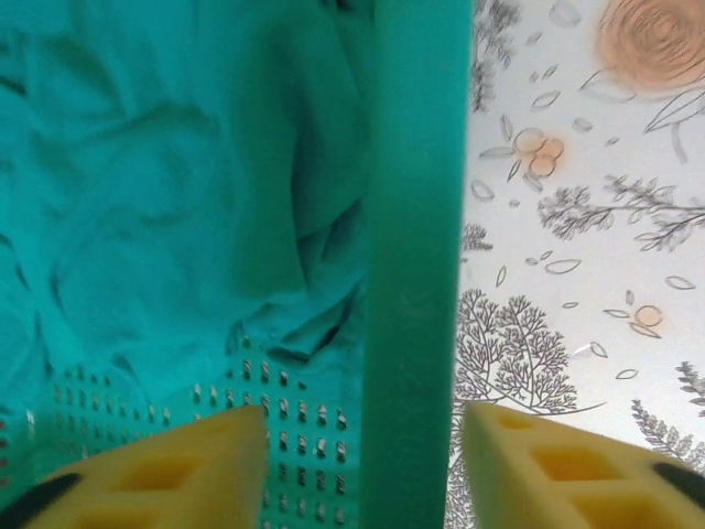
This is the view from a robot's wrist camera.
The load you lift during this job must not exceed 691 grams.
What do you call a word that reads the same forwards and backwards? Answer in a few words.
A palindrome

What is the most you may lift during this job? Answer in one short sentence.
You may lift at most 691 grams.

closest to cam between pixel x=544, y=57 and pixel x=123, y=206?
pixel x=544, y=57

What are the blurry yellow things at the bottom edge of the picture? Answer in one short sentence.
They are the fingers of your gripper.

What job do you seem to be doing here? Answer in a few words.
Handling cloth in a basket

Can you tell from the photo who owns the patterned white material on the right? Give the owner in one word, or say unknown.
Unknown

